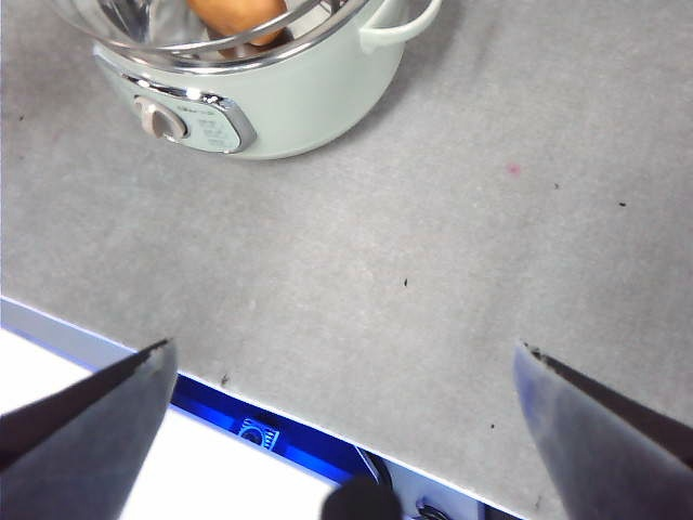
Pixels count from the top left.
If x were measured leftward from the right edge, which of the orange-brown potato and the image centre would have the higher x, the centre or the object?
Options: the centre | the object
the object
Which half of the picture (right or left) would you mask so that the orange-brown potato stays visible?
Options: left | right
right
